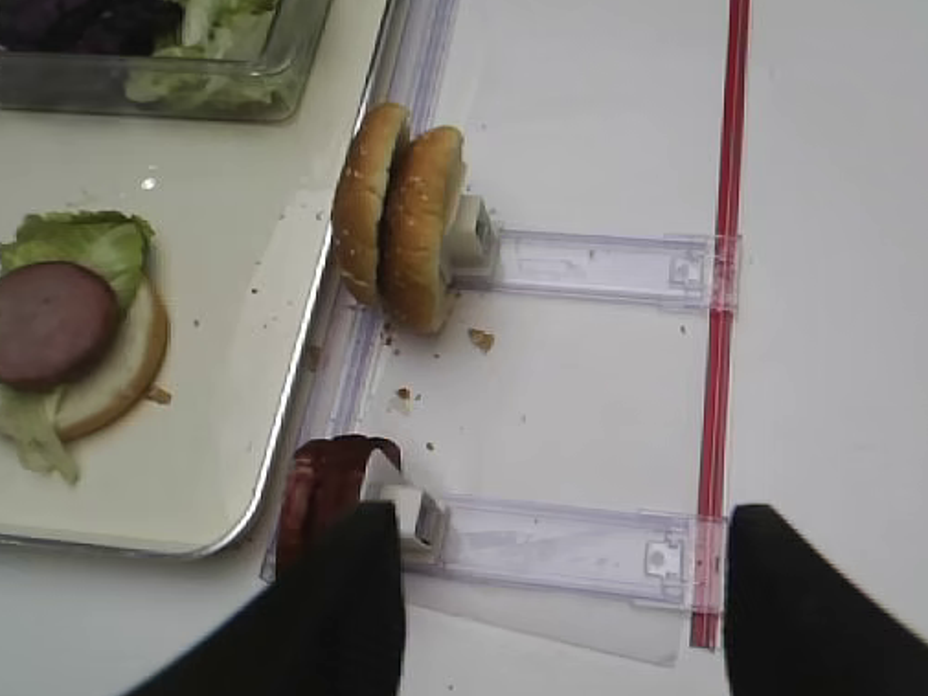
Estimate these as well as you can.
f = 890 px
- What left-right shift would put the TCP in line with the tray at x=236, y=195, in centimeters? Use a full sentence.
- The off-center distance of the tray at x=236, y=195 from the gripper centerline is 16.5 centimeters left.
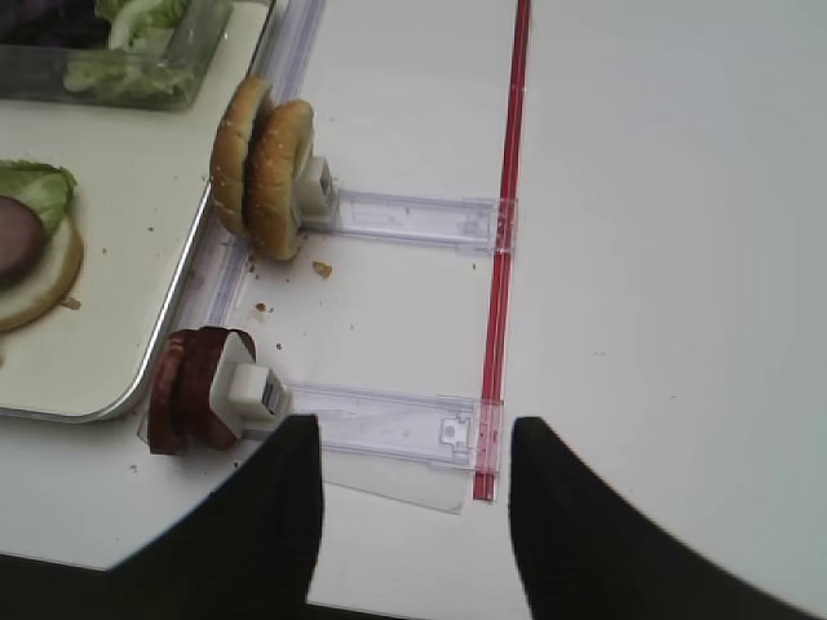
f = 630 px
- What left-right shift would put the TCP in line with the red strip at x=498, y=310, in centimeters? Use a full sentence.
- The off-center distance of the red strip at x=498, y=310 from the gripper centerline is 5.0 centimeters right.
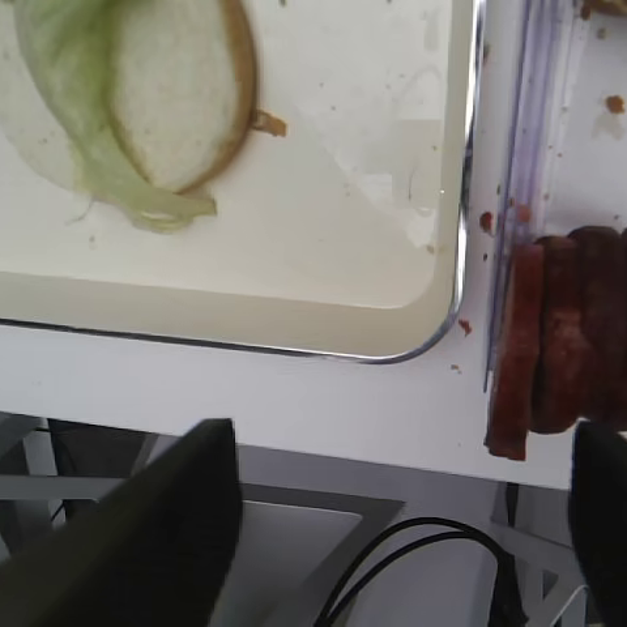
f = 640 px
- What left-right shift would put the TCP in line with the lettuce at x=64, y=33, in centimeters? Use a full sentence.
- The off-center distance of the lettuce at x=64, y=33 from the gripper centerline is 9.5 centimeters left.
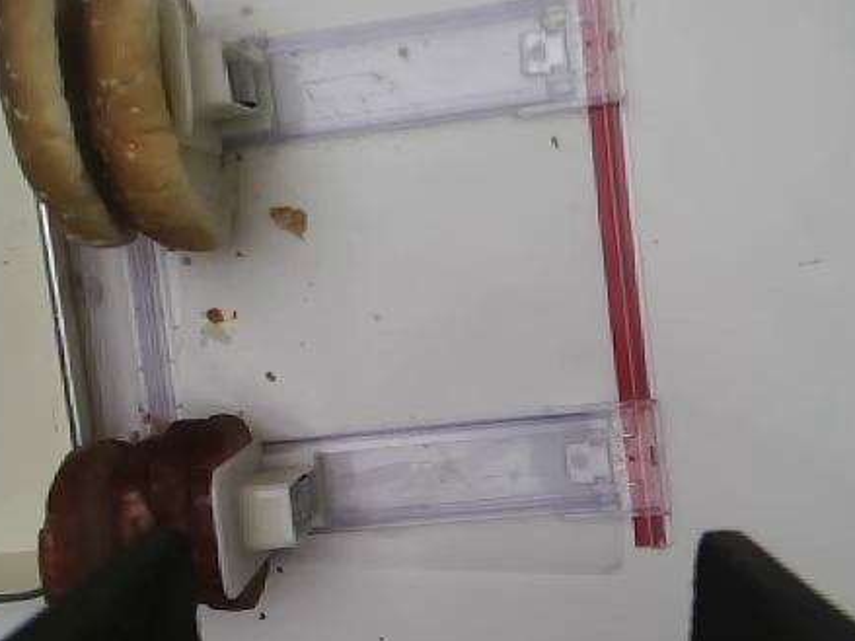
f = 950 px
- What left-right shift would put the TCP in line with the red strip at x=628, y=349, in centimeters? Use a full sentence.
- The off-center distance of the red strip at x=628, y=349 from the gripper centerline is 6.2 centimeters right.
